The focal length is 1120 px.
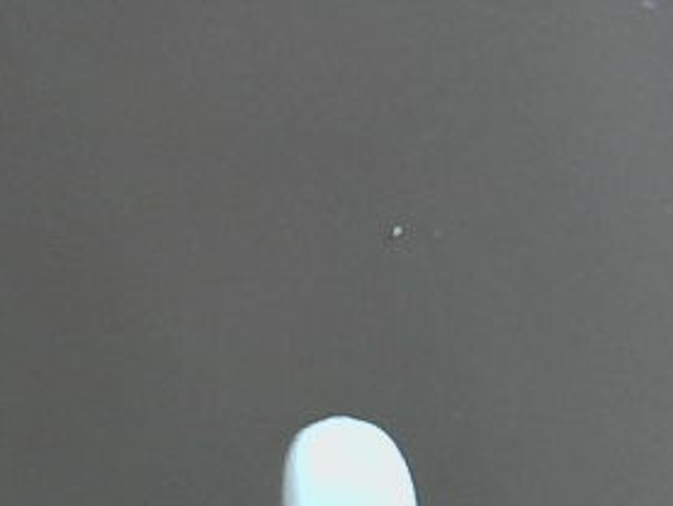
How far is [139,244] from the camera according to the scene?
10.76 inches

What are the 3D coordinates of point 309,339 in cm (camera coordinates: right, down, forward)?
(-0.6, 2.1, 26.7)

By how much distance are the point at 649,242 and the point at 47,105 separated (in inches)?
5.84

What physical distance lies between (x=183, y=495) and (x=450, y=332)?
75 mm

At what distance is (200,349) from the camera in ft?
0.887

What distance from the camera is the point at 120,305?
0.273 meters

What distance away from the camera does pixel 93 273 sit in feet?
0.900

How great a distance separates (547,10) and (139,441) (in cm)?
14.1

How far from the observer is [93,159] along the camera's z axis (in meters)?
0.275

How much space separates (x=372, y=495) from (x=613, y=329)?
0.408 ft

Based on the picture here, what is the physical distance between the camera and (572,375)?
260 mm

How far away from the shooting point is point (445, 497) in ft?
0.860

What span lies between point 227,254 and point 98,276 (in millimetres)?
33

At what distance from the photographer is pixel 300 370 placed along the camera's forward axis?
0.877 feet

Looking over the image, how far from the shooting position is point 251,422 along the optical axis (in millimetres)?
268

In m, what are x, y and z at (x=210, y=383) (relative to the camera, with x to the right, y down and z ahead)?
(-0.031, 0.031, 0.270)

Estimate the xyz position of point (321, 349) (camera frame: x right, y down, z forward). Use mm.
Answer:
(-4, 23, 267)

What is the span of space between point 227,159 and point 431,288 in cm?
5.8
